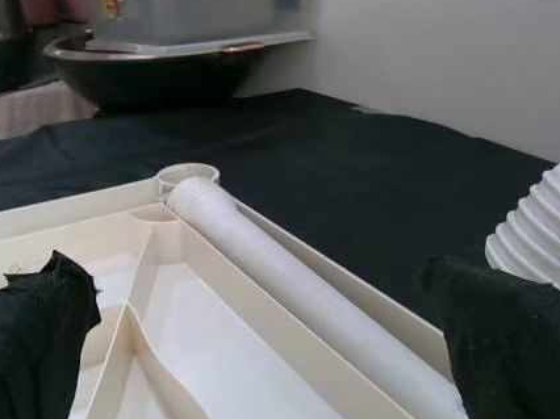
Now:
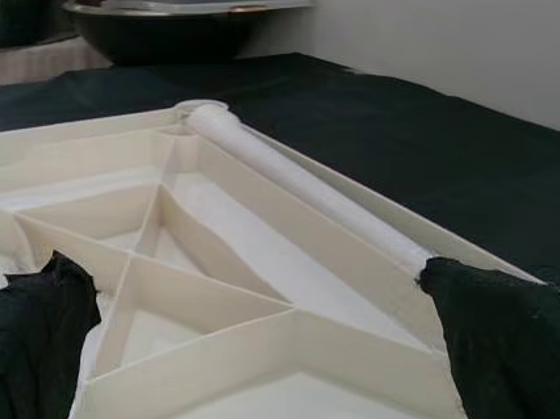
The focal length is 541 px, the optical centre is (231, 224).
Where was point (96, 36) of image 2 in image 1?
[79, 82]
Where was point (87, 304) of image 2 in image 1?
on the gripper
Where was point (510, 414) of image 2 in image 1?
on the gripper
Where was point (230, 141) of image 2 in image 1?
[220, 228]
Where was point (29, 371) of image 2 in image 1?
on the gripper
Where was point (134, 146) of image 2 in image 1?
[105, 235]
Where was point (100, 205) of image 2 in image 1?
hidden
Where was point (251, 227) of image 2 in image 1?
[247, 357]
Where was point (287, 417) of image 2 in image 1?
out of view
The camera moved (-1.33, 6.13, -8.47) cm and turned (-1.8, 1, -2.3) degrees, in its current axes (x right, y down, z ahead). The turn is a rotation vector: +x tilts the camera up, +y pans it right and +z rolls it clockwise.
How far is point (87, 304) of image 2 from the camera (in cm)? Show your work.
In image 1: it moves with the camera, so can't triangulate
Estimated depth ≈ 10.2 cm
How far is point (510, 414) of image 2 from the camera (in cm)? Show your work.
In image 1: it moves with the camera, so can't triangulate
Estimated depth ≈ 7.7 cm
